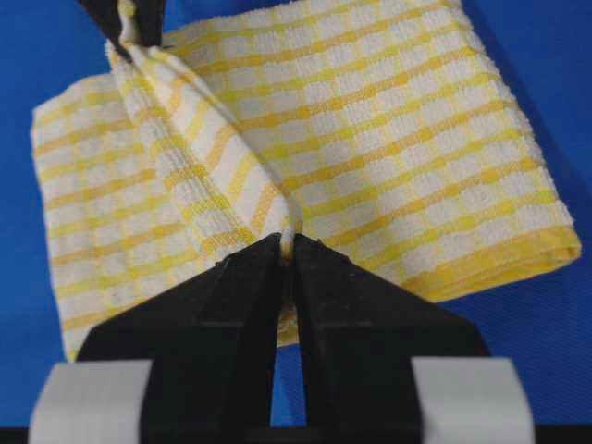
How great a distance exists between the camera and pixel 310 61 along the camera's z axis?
0.797ft

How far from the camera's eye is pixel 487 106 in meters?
0.22

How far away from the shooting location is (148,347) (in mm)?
81

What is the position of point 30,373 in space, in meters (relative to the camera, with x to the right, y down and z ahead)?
(-0.102, 0.055, 0.233)

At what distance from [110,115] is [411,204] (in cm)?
13.1

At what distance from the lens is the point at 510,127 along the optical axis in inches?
8.51

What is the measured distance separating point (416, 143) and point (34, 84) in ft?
0.59

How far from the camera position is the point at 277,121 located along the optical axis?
0.24m

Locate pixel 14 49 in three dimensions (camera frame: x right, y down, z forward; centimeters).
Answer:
(-13.5, -8.8, 29.1)

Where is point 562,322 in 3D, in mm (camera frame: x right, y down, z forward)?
(92, 31, 205)

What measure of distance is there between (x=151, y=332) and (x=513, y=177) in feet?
0.53

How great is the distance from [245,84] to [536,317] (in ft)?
0.46

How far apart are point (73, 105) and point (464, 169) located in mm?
162

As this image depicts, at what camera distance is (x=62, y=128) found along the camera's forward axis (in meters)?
0.25

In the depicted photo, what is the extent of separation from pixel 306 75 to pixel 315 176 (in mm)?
44

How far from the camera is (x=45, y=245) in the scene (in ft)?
0.82

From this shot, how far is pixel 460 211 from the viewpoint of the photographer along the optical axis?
0.21 meters

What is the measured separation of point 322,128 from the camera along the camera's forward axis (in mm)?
233
